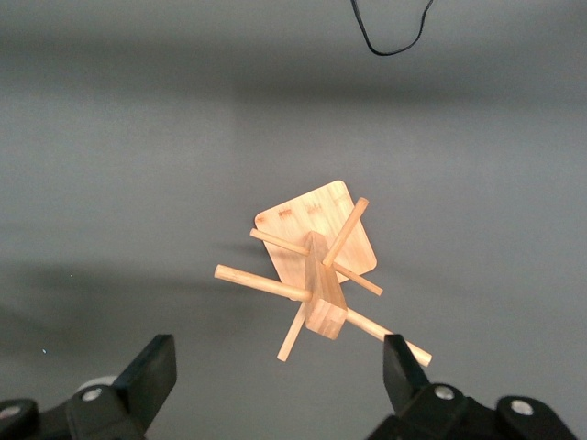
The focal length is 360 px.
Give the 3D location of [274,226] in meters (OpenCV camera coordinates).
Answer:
(-0.036, 0.009, 0.600)

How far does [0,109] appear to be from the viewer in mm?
599

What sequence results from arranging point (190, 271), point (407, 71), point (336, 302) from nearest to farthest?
point (336, 302)
point (407, 71)
point (190, 271)

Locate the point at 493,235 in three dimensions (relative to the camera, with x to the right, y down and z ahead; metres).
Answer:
(0.336, 0.023, 0.598)

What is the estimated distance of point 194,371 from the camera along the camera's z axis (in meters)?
0.64

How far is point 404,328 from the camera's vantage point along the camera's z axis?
2.033ft

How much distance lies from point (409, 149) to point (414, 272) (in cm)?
20.9

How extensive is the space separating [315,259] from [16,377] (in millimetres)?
657

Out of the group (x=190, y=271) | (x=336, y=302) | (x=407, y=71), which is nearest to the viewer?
(x=336, y=302)

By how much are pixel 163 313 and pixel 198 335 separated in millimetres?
74

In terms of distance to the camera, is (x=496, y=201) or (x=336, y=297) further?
(x=496, y=201)

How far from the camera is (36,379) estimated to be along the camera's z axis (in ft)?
2.12

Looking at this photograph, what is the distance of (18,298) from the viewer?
0.63 meters

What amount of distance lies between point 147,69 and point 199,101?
0.10 m

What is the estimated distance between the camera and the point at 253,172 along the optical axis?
23.56 inches

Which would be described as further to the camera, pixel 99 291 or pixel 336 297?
pixel 99 291

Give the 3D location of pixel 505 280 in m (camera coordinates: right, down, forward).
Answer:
(0.361, 0.101, 0.606)

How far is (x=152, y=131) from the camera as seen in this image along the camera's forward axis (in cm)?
59.6

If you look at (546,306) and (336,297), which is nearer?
(336,297)

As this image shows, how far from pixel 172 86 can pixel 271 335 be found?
0.46m

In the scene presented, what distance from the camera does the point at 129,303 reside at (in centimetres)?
62.8

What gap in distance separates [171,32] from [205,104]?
5.08 inches

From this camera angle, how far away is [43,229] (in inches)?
24.32
